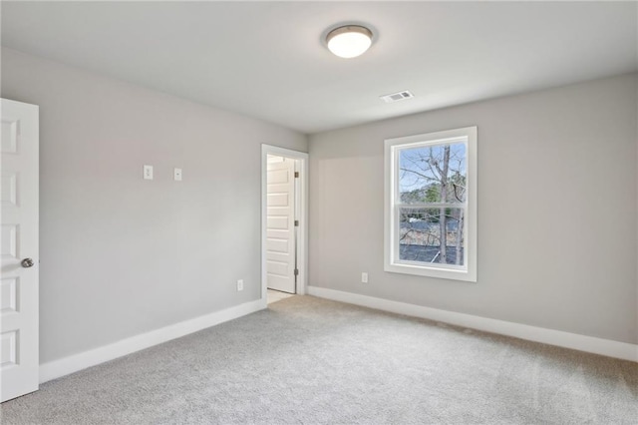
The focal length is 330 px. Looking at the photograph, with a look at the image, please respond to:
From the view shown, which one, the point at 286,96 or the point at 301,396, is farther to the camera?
the point at 286,96

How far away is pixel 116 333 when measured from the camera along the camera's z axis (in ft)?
9.34

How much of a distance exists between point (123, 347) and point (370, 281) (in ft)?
9.06

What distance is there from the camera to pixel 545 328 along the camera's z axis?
3.11 m

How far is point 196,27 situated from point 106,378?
2551mm

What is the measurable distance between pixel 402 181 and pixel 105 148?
10.2ft

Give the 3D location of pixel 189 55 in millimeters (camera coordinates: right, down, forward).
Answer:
(-947, -1152, 2445)

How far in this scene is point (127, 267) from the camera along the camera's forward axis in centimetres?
293

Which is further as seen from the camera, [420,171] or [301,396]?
[420,171]

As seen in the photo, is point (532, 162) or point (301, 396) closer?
point (301, 396)

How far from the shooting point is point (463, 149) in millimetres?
3666

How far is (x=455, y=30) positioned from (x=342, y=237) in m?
2.93

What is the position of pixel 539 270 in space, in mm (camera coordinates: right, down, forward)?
(2082, 550, 3143)

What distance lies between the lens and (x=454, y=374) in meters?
2.53

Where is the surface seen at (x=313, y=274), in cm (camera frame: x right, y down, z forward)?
(-8, 91, 487)

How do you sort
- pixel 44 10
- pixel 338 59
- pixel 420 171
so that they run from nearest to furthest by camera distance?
pixel 44 10
pixel 338 59
pixel 420 171

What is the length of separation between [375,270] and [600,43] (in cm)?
299

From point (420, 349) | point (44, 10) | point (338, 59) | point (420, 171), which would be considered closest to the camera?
point (44, 10)

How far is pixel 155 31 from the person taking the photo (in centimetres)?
212

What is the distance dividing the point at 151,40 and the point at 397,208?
3024mm

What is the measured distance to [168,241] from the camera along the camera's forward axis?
3240mm

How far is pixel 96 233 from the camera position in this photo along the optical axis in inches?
107

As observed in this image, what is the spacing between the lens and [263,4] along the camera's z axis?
1.84 meters
